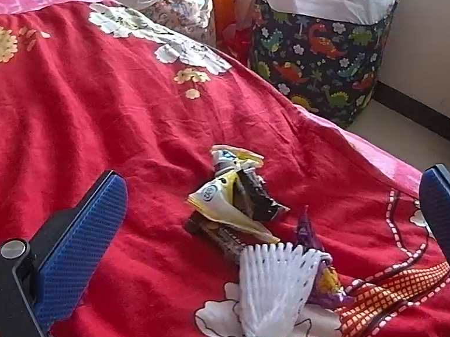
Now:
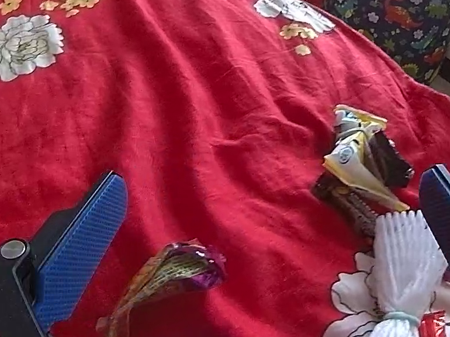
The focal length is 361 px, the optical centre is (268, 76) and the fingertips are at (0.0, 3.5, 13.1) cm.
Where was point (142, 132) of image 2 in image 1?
[35, 177]
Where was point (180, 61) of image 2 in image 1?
[76, 111]
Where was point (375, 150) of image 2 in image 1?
[245, 187]
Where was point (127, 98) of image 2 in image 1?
[26, 147]
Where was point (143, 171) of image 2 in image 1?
[34, 210]
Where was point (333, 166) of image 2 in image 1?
[197, 204]
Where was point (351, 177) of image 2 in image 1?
[216, 214]
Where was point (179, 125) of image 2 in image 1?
[66, 171]
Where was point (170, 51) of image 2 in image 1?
[67, 102]
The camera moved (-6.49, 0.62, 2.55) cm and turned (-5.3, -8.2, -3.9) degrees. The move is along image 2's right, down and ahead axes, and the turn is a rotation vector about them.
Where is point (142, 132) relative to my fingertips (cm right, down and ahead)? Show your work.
Match in image 1: (35, 177)
Lens distortion: too large to triangulate
Estimated depth ≈ 23.9 cm
Right of the camera ≈ -8.8 cm
Down from the camera ≈ 3.9 cm
From the fingertips = (right, down, depth) - fingertips = (-8.8, 3.9, 23.9) - (0.0, 3.5, 13.1) = (-8.8, 0.4, 10.8) cm
Between the fingers? no
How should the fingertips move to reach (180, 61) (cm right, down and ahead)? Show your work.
Match in image 1: (76, 111)
Lens distortion: too large to triangulate
Estimated depth ≈ 31.2 cm
Right of the camera = (x - centre x) × depth / focal length = (180 - 268) × 31.2 / 361 = -7.6 cm
Down from the camera = (y - centre y) × depth / focal length = (61 - 76) × 31.2 / 361 = -1.3 cm
From the fingertips = (right, down, depth) - fingertips = (-7.6, -1.3, 31.2) - (0.0, 3.5, 13.1) = (-7.6, -4.8, 18.1) cm
Between the fingers? no
